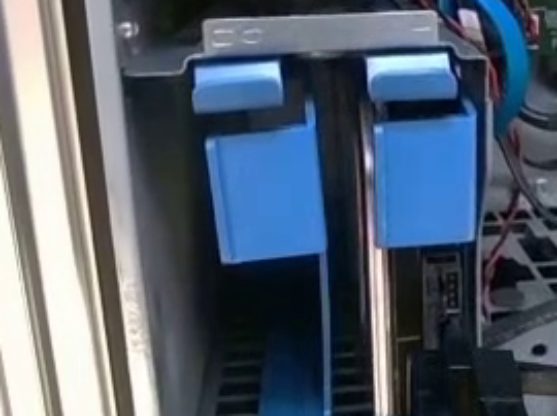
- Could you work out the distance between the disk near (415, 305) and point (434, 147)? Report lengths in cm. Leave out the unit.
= 3.7
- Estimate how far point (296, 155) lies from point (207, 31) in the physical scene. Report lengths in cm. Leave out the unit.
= 2.9
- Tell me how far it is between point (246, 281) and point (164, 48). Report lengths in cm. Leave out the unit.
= 15.6
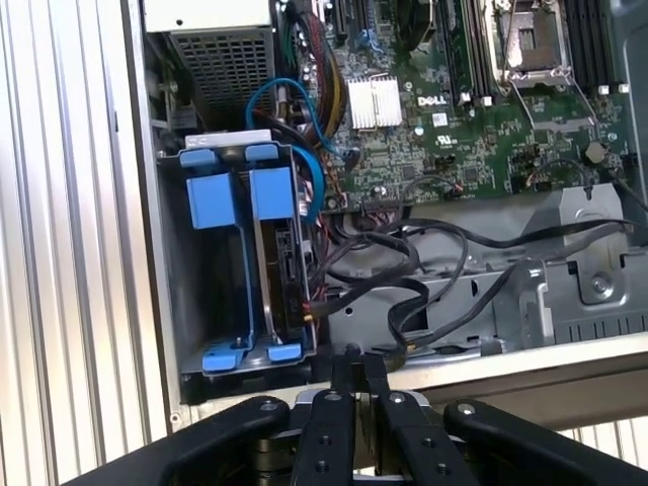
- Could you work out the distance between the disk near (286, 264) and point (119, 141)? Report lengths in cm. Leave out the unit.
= 24.1
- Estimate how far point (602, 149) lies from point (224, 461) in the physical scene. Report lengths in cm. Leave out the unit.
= 41.7
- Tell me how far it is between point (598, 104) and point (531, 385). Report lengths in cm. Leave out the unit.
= 30.8
